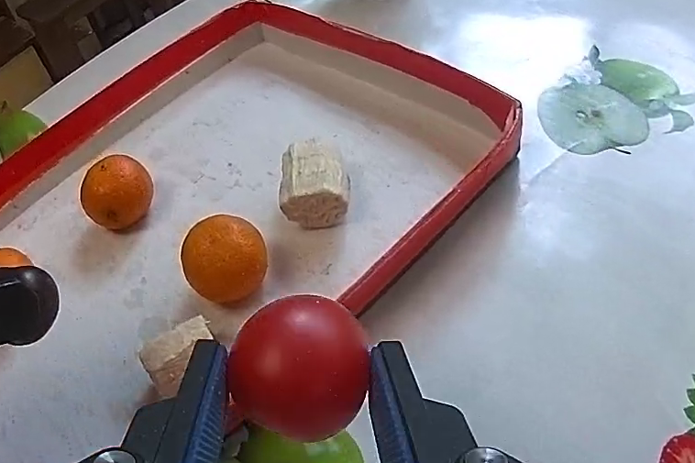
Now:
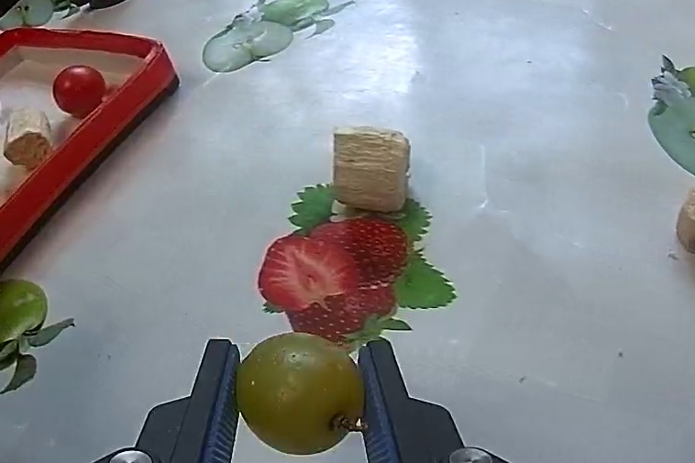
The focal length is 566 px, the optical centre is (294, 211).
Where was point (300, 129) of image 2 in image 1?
[684, 273]
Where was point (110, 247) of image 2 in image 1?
[458, 399]
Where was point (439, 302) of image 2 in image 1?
out of view
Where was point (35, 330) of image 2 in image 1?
out of view
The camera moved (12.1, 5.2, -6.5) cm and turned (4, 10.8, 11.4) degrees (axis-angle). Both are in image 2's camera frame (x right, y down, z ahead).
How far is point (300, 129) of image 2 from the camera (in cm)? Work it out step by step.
Match in image 1: (684, 273)
Lens distortion: too large to triangulate
Depth by eye ≈ 27.6 cm
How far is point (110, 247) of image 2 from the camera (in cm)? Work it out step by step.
Match in image 1: (458, 399)
Lens distortion: too large to triangulate
Depth by eye ≈ 25.2 cm
